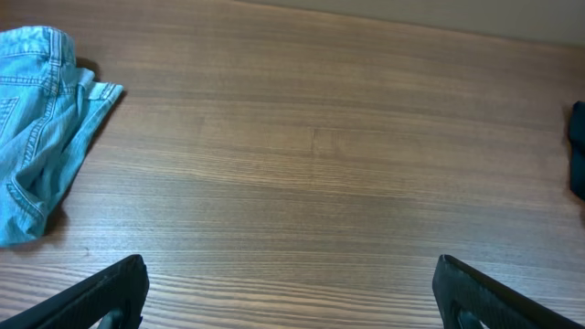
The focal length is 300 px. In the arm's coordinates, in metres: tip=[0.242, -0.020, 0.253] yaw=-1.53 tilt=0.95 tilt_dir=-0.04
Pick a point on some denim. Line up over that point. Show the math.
Denim: pixel (56, 104)
Spot straight below the gripper: (264, 308)
Gap right in the picture: about -0.285 m
Gap up in the picture: about 0.233 m
Picture right, in the arm's axes = (cos(yaw), sin(yaw)) = (cos(-1.53), sin(-1.53)) = (0.041, -0.999)
Picture up, in the arm's axes = (-sin(yaw), cos(yaw)) = (0.999, 0.041)
Move = gap right * picture right + gap up * picture up = -0.285 * (0.041, -0.999) + 0.233 * (0.999, 0.041) = (0.221, 0.294) m
New position = tip + move = (0.242, -0.020) + (0.221, 0.294) = (0.463, 0.274) m
Distance to move = sqrt(0.221^2 + 0.294^2) = 0.368 m
Lined up before the move (within 0.02 m)? 0.368 >= 0.02, so no
